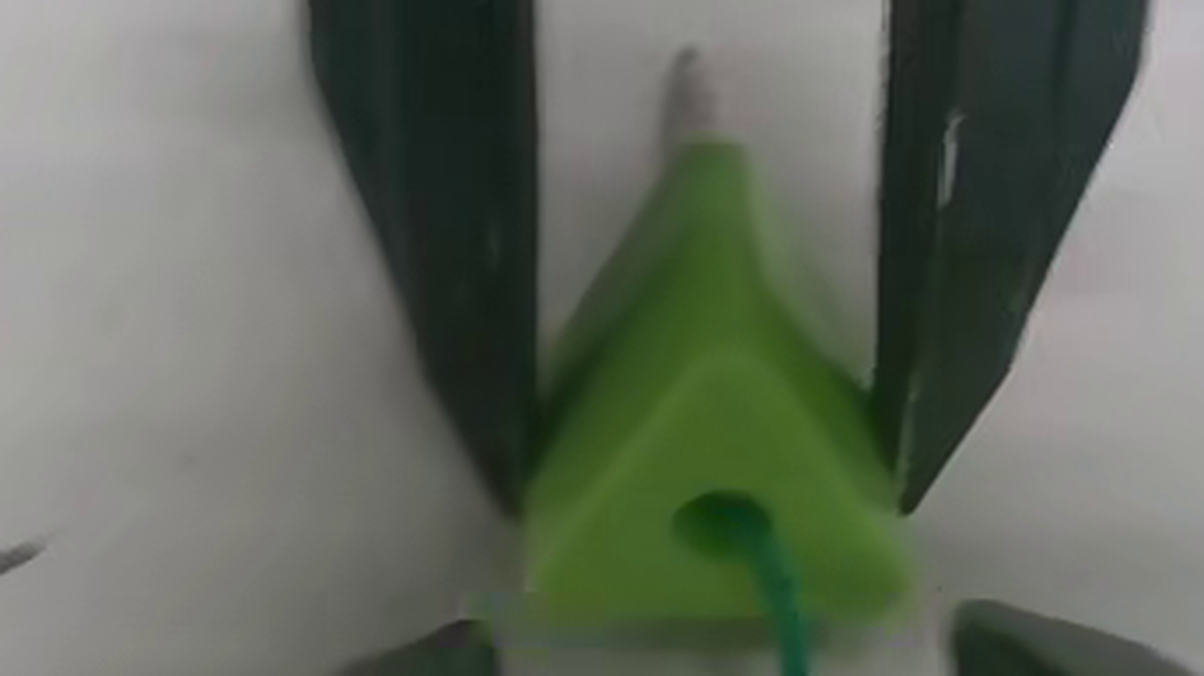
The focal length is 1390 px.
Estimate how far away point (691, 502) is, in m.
0.10
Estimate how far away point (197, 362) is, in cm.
13.4
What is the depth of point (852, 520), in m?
0.11
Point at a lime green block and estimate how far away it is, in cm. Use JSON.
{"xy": [694, 394], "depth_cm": 9.8}
